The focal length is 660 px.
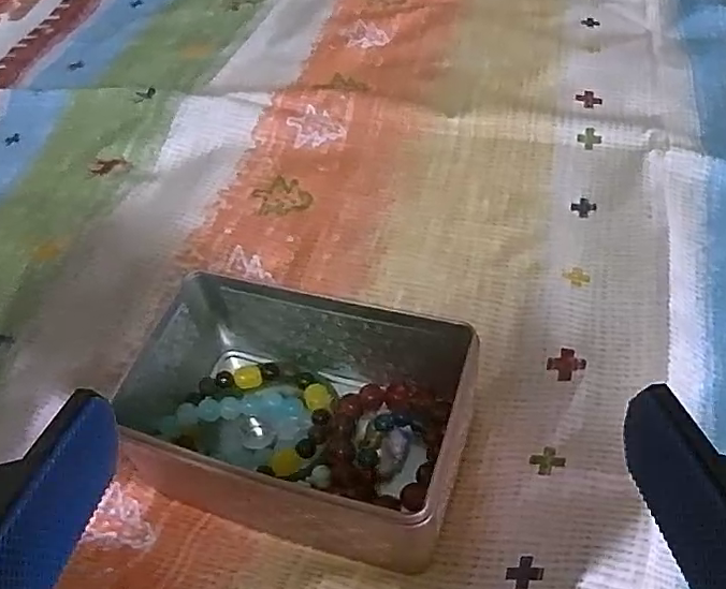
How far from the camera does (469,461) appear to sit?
0.302 m

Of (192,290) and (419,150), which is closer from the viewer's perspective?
(192,290)

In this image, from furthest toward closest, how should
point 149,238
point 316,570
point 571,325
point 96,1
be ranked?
1. point 96,1
2. point 149,238
3. point 571,325
4. point 316,570

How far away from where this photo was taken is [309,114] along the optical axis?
468 mm

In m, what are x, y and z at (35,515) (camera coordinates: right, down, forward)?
(-0.047, 0.033, 0.083)

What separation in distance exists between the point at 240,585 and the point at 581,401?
18.1 centimetres

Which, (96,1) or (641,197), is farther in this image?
(96,1)

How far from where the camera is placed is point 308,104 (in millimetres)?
472

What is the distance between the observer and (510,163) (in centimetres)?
42.0

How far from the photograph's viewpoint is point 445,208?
0.406 m

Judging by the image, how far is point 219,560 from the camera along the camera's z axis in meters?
0.278

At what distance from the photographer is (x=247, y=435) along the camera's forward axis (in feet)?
1.040

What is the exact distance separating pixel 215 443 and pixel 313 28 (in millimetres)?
388

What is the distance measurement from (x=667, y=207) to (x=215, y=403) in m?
0.288

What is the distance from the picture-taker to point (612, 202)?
386 millimetres

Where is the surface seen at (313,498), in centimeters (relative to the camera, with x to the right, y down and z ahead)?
(-1.8, 7.5, 23.5)

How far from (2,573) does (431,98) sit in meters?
0.446
